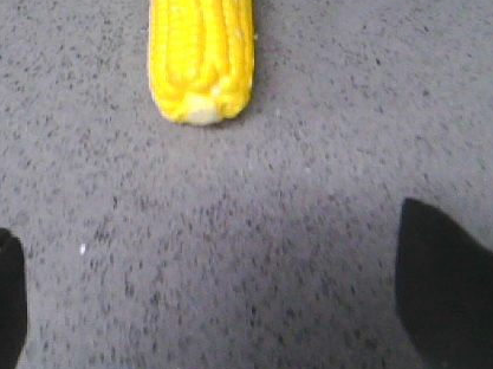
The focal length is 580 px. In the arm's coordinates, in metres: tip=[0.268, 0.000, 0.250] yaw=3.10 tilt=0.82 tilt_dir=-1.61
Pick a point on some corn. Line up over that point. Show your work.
Corn: at (200, 8)
Going straight down, the gripper lands at: (221, 335)
Offset right in the image ≈ -0.005 m
Offset up in the image ≈ 0.125 m
Image right, in the arm's axes = (cos(yaw), sin(yaw)) = (cos(3.10), sin(3.10)) = (-0.999, 0.042)
Image up, in the arm's axes = (-sin(yaw), cos(yaw)) = (-0.042, -0.999)
Move = offset right * image right + offset up * image up = -0.005 * (-0.999, 0.042) + 0.125 * (-0.042, -0.999) = (0.000, -0.125) m
New position = tip + move = (0.268, 0.000) + (0.000, -0.125) = (0.268, -0.125) m
Distance to move = sqrt(0.000^2 + (-0.125)^2) = 0.125 m
Lined up before the move (within 0.02 m)? 0.125 >= 0.02, so no
